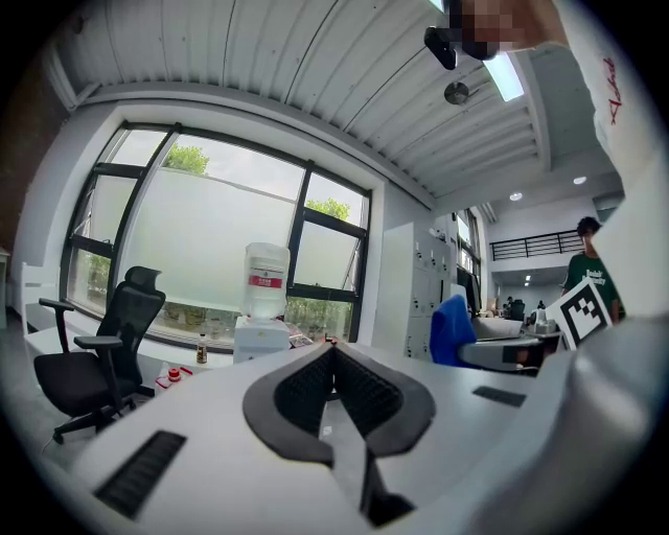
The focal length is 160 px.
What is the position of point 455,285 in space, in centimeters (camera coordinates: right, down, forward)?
(158.6, 24.2, 174.7)

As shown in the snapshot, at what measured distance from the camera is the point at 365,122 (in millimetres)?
1370

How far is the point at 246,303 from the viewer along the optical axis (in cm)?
81.6

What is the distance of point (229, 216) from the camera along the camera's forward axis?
1326 mm

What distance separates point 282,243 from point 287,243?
66mm

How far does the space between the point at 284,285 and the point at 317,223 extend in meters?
1.028

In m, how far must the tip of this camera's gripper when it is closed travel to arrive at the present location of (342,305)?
1.875

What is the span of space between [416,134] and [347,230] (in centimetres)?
143.8

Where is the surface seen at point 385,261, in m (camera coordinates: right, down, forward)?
(0.558, -0.060, 1.650)

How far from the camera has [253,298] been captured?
0.812m

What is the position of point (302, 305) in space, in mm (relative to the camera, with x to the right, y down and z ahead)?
(-341, 425, 1690)

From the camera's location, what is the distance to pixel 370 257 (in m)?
1.871

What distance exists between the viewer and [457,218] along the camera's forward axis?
3.414m

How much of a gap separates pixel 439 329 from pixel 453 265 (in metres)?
2.486

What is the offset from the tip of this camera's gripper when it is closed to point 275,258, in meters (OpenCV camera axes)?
(-0.340, -0.103, 0.756)

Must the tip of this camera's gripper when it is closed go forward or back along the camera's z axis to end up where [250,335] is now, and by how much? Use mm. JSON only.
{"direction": "forward", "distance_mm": 622}

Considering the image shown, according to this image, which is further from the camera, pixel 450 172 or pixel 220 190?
pixel 450 172

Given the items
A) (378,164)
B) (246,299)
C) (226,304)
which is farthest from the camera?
(378,164)

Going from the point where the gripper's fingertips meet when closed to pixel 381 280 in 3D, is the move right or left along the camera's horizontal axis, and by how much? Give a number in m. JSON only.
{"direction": "right", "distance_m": 0.505}

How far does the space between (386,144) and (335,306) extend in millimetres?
2134

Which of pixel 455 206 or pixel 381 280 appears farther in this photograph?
pixel 455 206

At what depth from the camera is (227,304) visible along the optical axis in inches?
50.33

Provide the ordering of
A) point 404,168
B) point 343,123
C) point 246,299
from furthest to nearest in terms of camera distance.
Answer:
point 404,168, point 343,123, point 246,299

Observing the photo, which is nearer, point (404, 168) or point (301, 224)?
point (301, 224)

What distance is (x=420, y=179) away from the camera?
2071 millimetres

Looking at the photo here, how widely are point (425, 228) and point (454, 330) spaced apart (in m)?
2.700

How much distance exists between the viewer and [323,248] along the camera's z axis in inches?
70.72
